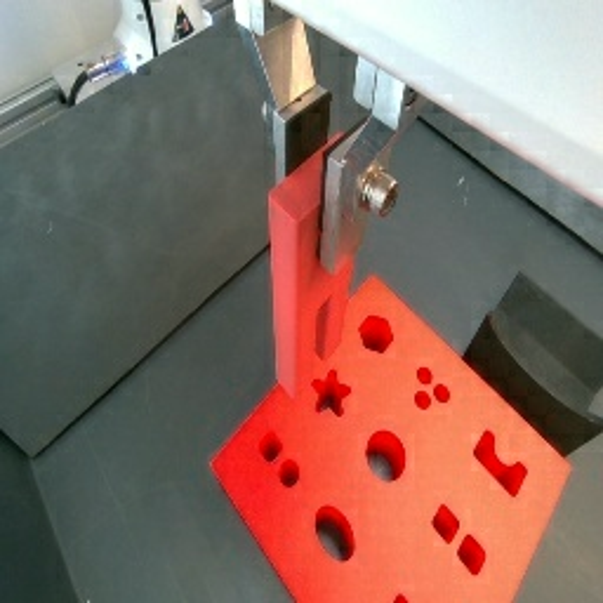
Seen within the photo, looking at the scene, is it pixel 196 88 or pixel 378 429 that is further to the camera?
pixel 196 88

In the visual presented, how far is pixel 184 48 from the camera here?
0.41 meters

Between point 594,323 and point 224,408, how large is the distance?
44.3 cm

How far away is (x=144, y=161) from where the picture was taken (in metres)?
0.40

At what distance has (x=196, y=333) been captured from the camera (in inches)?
17.49

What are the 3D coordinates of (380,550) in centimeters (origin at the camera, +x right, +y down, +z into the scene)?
(7.0, 15.0, 29.8)

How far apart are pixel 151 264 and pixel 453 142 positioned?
0.47 metres

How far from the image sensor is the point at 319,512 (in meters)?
0.32

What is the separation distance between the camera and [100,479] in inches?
14.71

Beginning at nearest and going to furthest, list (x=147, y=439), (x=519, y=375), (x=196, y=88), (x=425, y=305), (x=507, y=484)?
(x=507, y=484) → (x=519, y=375) → (x=147, y=439) → (x=196, y=88) → (x=425, y=305)

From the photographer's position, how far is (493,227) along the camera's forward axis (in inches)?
19.94

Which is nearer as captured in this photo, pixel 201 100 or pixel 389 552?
pixel 389 552

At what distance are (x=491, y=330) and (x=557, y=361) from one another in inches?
4.55

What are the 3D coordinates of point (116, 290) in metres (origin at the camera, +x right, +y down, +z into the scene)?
(-0.194, -0.011, 0.400)

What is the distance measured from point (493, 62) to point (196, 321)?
421mm

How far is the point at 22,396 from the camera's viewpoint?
0.36 meters

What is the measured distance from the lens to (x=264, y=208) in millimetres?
487

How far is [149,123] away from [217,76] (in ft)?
0.30

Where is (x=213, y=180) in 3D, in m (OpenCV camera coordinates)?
(-0.098, -0.112, 0.445)

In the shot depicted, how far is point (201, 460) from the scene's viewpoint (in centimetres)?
38.0

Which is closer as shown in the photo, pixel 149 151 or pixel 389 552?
pixel 389 552

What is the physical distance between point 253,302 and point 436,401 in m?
0.23

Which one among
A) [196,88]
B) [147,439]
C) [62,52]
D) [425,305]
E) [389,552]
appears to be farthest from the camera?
[62,52]
